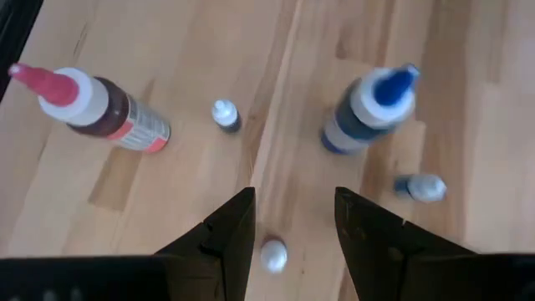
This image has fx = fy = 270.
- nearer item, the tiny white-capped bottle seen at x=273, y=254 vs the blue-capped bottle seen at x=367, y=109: the blue-capped bottle
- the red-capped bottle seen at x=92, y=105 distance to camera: 136 mm
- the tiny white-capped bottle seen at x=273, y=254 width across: 18 mm
